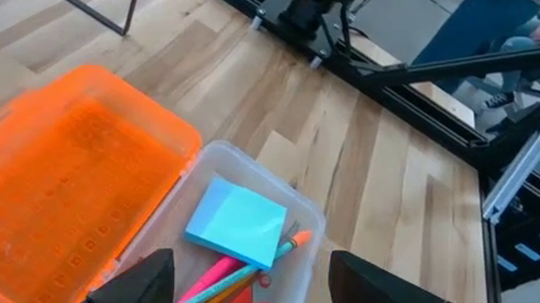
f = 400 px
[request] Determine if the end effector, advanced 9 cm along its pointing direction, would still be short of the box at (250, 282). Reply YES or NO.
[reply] YES
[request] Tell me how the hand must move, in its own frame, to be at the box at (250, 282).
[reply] right: 1.1 cm, down: 11.7 cm, forward: 18.4 cm
